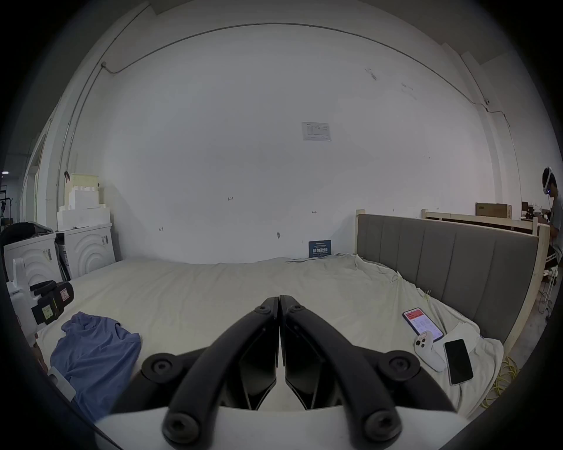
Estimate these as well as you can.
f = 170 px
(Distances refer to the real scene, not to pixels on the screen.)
(1) Report the point-to-point distance between pixel (355,195) and pixel (233,154). No need to be exact. Tell me briefly.
Solution: Pixel (355,195) and pixel (233,154) sit about 1.0 m from each other.
(2) Report the point-to-point distance between pixel (232,135) and pixel (417,213). No need to be exact. Tell me briefly.
Solution: Pixel (232,135) and pixel (417,213) sit about 1.8 m from each other.
(3) Report the point-to-point distance between pixel (347,207) and pixel (378,198). No need to be exact. Tell me briefly.
Solution: Pixel (347,207) and pixel (378,198) sit about 0.3 m from each other.
